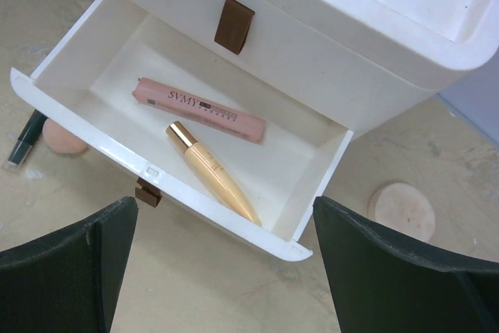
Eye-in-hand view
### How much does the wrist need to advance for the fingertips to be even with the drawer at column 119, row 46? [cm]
20.4 cm

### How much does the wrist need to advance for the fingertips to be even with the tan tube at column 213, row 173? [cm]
9.1 cm

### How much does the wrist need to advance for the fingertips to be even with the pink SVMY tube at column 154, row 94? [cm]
15.7 cm

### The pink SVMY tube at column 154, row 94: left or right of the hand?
Left

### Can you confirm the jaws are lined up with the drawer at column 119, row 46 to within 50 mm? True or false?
False

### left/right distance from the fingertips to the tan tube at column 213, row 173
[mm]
Left by 12 mm

